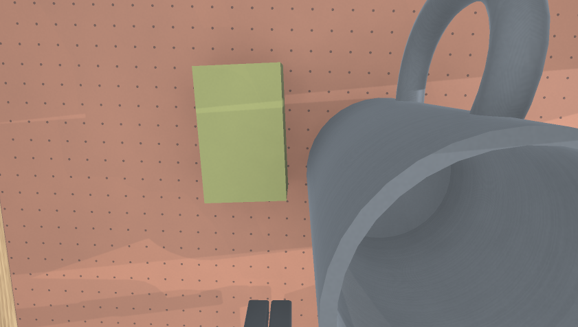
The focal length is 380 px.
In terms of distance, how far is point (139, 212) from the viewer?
17.7 centimetres

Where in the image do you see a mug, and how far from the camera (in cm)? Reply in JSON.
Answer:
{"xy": [464, 214], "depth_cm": 14.7}

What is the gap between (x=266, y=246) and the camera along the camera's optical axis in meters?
0.179

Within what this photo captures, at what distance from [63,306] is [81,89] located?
10.9 cm

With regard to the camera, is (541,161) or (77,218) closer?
(541,161)

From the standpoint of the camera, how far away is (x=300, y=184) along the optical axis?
17.2 centimetres

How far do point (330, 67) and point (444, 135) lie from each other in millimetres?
105

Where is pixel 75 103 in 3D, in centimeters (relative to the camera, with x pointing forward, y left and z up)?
(16.7, 9.5, 2.7)

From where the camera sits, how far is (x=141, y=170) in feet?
0.567

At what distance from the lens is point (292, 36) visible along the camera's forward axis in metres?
0.159

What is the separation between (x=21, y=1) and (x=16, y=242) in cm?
11.1

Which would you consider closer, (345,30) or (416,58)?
(416,58)

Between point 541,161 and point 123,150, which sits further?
point 123,150

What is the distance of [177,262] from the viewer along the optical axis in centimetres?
18.2

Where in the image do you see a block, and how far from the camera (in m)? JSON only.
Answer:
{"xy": [241, 132], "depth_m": 0.145}

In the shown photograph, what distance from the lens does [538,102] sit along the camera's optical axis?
0.162 m

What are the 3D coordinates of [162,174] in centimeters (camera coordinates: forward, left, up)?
(17.3, 5.8, -0.5)

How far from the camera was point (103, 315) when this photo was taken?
0.189 meters

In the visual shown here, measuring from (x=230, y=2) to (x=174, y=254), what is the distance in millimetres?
118
